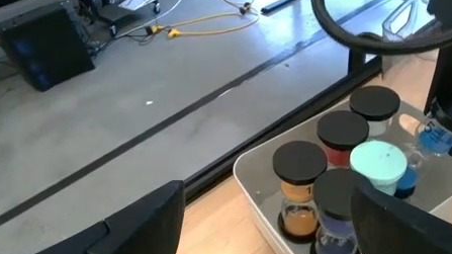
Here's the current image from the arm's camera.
Looking at this image, would you say the bottle at (436, 139) sits more than 0.5 metres from the gripper's fingertips in a direct line?
1: No
2: Yes

1: No

So in this frame, is the gripper off to the left or the right of the blue-filled jar at (335, 247)?
1: right
2: left

2: left

I need the image direction: is the blue-filled jar at (335, 247) up or down from the bottle at (436, 139) in this shot?
1: down
2: up

1: down

